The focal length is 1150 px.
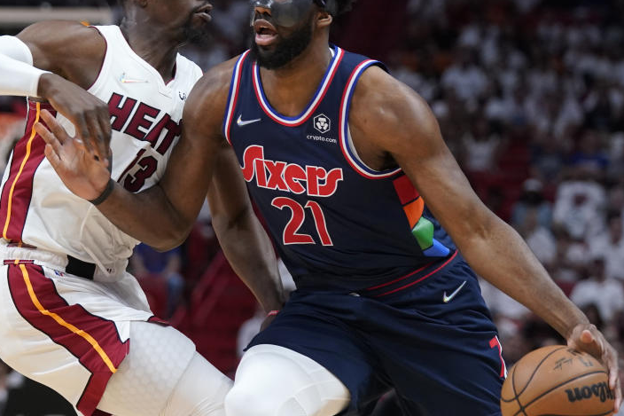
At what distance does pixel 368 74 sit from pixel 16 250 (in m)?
1.53

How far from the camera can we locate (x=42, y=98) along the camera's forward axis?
13.9ft

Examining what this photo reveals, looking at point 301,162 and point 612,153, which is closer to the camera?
point 301,162

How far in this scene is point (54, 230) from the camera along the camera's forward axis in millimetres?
4474

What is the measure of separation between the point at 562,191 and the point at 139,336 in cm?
1141

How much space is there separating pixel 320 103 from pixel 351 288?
30.0 inches

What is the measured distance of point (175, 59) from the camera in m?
4.87

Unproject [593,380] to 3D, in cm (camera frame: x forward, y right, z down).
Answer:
(409, 100, 61)

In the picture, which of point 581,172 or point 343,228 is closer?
point 343,228

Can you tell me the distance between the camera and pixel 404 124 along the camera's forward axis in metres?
4.21

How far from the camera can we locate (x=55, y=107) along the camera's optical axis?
4182 millimetres

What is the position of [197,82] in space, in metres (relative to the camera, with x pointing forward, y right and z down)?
(4.66, -0.47, -0.51)

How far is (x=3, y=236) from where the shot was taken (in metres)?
4.49

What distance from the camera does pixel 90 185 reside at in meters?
4.27

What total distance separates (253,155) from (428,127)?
699 mm

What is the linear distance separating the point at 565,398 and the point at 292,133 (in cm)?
139

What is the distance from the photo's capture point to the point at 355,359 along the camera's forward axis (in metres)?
4.46

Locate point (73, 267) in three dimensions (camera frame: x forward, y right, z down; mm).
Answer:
(4485, -935, 233)

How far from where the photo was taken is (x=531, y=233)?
46.6 ft

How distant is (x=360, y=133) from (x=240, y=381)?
40.1 inches
